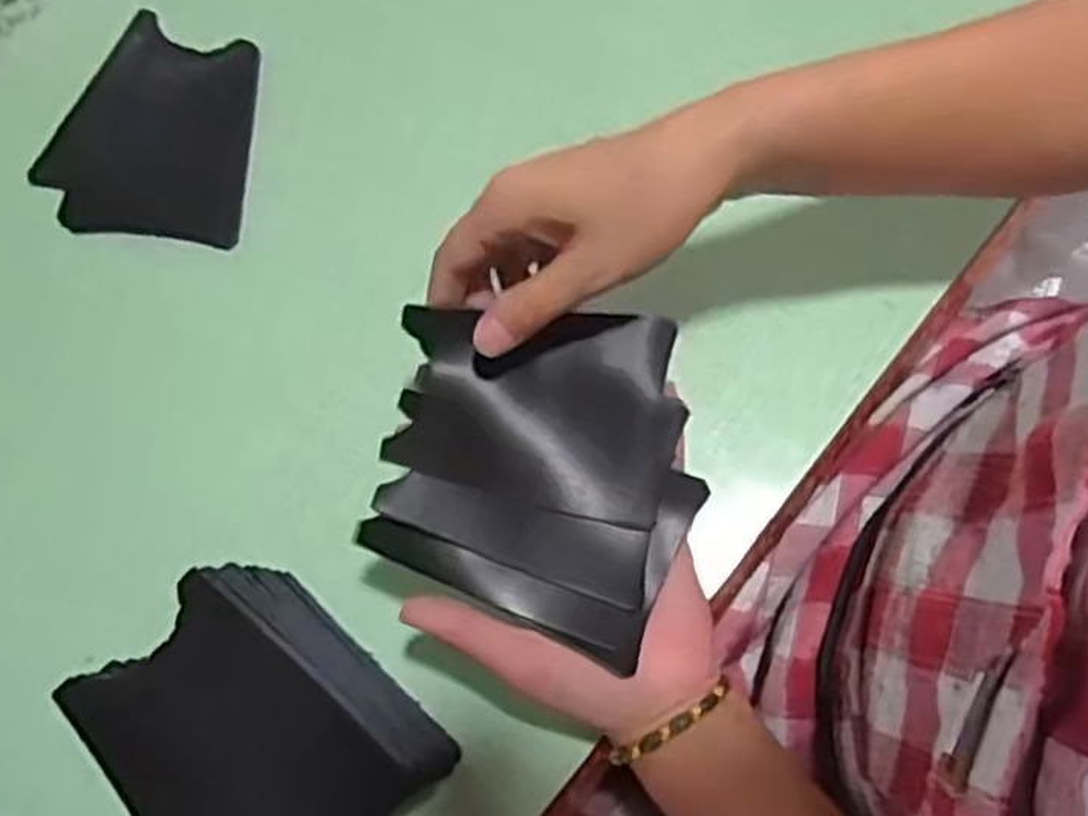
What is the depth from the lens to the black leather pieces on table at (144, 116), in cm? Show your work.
Edge pixels: (151, 11), (123, 234)
Real size across the view ~ 12.4 cm
Size in the image = sqrt((151 - 123)**2 + (234 - 11)**2) = 225 px
Focal length ~ 950 px
Distance = focal length * real size / size in the image = 950 * 12.4 / 225 = 52.4 cm
